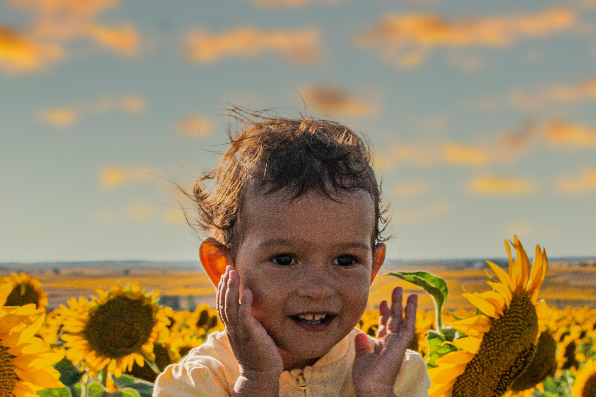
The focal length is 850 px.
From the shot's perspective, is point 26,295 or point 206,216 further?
point 26,295

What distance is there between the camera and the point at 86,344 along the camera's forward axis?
16.5 feet

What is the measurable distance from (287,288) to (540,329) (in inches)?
44.0

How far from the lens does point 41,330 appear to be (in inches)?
113

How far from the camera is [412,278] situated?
268 centimetres

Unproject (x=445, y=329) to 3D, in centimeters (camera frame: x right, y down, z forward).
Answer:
(49, 44, 280)

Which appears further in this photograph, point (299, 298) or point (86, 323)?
point (86, 323)

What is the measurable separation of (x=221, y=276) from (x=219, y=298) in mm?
173

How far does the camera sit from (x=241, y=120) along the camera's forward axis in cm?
291

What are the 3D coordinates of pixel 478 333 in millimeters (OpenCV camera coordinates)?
(553, 414, 2567)

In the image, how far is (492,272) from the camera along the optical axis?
2587 millimetres

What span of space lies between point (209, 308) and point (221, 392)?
15.1ft

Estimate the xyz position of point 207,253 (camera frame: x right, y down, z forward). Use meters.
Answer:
(-0.26, 0.16, 2.56)

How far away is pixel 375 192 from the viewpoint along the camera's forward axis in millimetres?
2484

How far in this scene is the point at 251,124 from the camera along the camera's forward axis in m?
2.73

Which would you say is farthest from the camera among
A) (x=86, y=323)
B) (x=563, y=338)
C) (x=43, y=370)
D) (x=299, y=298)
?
(x=563, y=338)

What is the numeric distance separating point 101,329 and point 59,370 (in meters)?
0.38

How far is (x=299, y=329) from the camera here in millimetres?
2244

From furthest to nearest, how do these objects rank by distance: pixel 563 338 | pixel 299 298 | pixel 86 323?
pixel 563 338 > pixel 86 323 > pixel 299 298

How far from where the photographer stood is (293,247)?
7.34 feet

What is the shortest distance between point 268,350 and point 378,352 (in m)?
0.33

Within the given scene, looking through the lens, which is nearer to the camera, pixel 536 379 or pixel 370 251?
pixel 370 251

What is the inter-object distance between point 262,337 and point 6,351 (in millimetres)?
891
